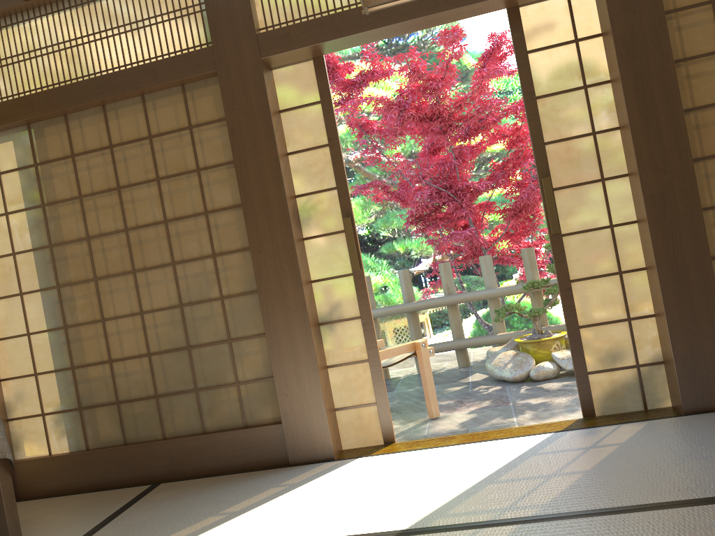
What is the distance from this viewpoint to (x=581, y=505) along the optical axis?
2.24 m

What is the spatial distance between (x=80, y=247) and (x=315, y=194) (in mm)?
1460

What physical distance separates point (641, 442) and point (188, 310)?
2.46m

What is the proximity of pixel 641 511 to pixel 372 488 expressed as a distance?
3.77 feet

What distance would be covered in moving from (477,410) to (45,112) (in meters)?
3.32

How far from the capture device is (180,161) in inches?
141

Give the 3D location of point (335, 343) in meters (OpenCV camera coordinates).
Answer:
(-0.13, 0.43, 3.56)

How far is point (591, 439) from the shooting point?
292 cm

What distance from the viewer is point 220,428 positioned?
3.58m

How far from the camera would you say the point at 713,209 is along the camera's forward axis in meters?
3.08

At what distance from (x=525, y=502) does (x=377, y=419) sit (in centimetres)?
129

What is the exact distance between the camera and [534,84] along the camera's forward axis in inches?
131

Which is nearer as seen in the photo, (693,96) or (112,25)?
(693,96)

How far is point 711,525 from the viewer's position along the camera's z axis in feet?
6.33

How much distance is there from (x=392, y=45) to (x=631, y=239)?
7175 mm

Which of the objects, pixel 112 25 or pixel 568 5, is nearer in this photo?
pixel 568 5

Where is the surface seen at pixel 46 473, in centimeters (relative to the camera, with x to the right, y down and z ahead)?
(-188, 124, 374)

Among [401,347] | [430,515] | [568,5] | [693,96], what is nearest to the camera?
[430,515]

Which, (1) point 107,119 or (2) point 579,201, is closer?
(2) point 579,201

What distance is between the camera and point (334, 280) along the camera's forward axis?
3548mm

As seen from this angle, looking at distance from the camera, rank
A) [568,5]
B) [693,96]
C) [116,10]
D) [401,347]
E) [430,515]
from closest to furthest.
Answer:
1. [430,515]
2. [693,96]
3. [568,5]
4. [116,10]
5. [401,347]

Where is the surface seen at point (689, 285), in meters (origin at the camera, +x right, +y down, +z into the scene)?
(1.62, 0.08, 3.02)

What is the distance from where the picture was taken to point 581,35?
3270mm
